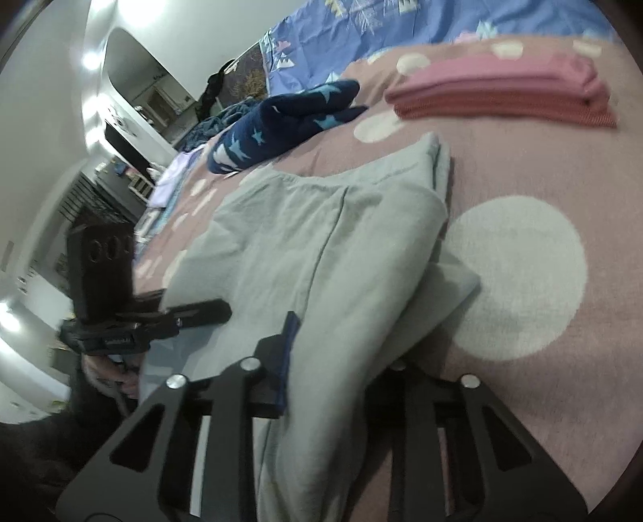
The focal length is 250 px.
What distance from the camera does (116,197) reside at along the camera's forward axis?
11.149 ft

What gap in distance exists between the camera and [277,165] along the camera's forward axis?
0.284 meters

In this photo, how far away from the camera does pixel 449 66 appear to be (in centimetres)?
16.2

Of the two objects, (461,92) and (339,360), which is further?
(461,92)

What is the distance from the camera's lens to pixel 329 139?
0.796ft

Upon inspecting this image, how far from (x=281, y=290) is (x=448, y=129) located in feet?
0.510

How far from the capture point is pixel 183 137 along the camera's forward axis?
8.877 feet

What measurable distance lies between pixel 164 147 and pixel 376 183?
3.426 meters

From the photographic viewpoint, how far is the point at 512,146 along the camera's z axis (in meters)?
0.099

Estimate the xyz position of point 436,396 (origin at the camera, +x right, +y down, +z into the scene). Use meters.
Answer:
(0.036, 0.045, 0.062)

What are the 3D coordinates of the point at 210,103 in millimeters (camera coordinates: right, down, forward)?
(-703, -950, 1223)

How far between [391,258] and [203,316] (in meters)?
0.141

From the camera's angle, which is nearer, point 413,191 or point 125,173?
point 413,191

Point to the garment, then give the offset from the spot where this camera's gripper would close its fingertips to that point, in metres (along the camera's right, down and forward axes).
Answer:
[305, 249], offset (-0.011, -0.039, 0.015)

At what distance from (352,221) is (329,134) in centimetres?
18.7

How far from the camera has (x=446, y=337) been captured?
3.05 inches

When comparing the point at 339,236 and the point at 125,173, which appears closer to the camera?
the point at 339,236

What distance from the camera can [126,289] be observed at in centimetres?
18.3
